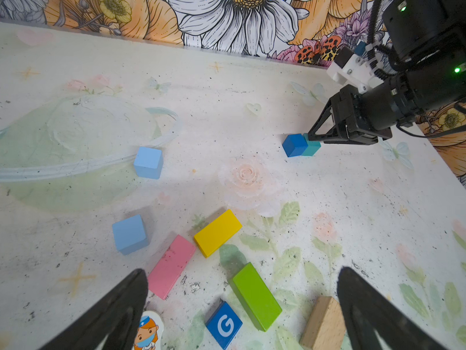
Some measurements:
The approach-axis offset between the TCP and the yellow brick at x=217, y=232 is 13.7cm.
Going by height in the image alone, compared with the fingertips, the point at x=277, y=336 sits lower.
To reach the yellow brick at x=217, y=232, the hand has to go left.
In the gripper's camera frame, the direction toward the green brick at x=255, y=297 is down.
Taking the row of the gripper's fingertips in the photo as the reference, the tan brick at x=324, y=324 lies below it.
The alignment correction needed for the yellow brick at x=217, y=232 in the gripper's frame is 3.3cm to the left and 10.1cm down.
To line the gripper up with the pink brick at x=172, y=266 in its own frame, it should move 8.1cm to the left and 11.0cm down.
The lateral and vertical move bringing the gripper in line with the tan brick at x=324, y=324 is 9.5cm to the right and 16.7cm down.
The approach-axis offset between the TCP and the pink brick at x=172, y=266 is 9.7cm.
